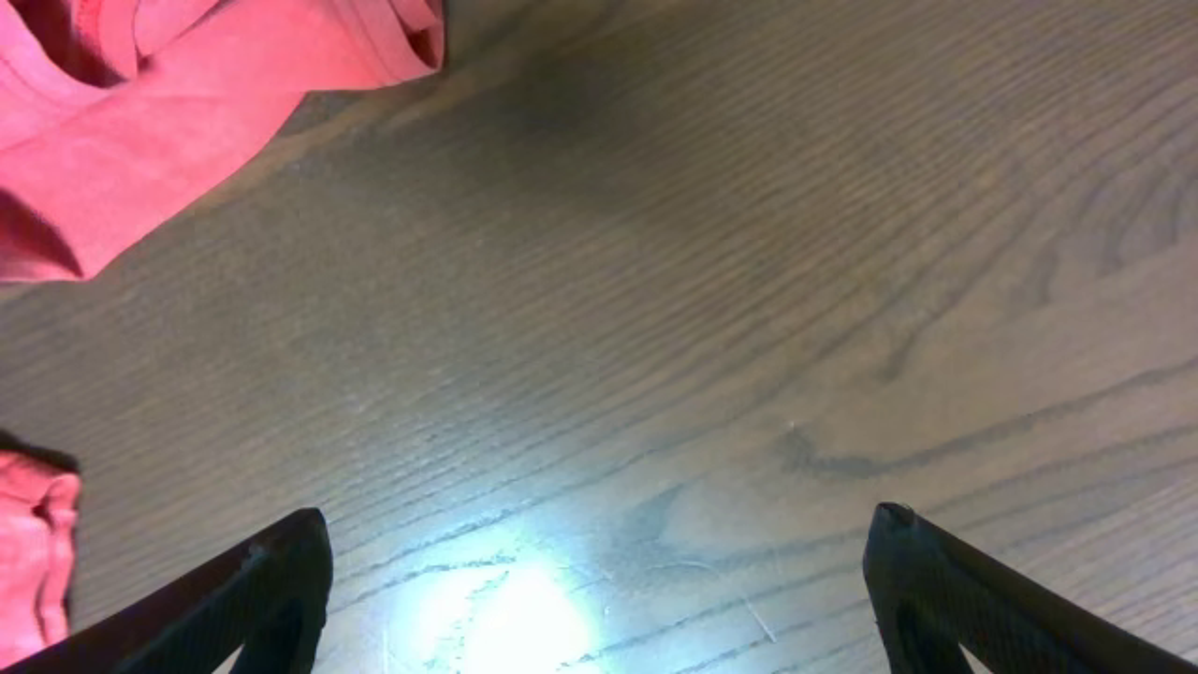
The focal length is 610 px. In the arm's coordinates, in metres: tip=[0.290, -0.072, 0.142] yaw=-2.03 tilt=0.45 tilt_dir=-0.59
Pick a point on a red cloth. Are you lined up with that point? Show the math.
Red cloth: pixel (156, 85)
Spot straight below the gripper: (570, 428)
Gap right in the image ≈ -0.162 m
Gap up in the image ≈ 0.134 m
Image right, in the arm's axes = (cos(yaw), sin(yaw)) = (cos(-2.03), sin(-2.03)) = (-0.443, -0.896)
Image up, in the arm's axes = (-sin(yaw), cos(yaw)) = (0.896, -0.443)
Move = gap right * image right + gap up * image up = -0.162 * (-0.443, -0.896) + 0.134 * (0.896, -0.443) = (0.192, 0.086) m
Goal = tip + move = (0.290, -0.072) + (0.192, 0.086) = (0.482, 0.014) m
Distance to move = sqrt(0.192^2 + 0.086^2) = 0.210 m
Lined up (within 0.02 m)? 0.210 >= 0.02, so no
